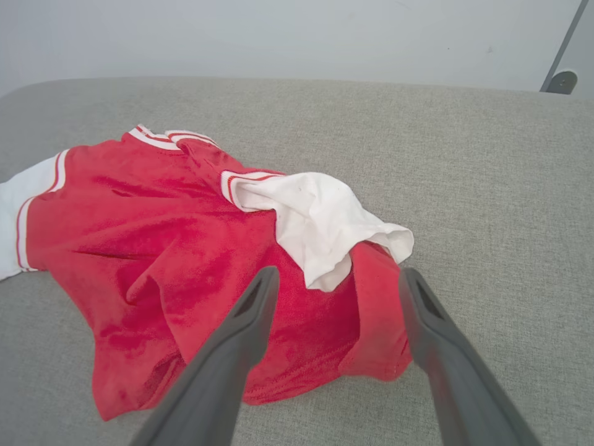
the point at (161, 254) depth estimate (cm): 22
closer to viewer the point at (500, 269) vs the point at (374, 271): point at (374, 271)
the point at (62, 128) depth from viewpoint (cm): 43
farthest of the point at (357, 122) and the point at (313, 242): point at (357, 122)
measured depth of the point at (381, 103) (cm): 34
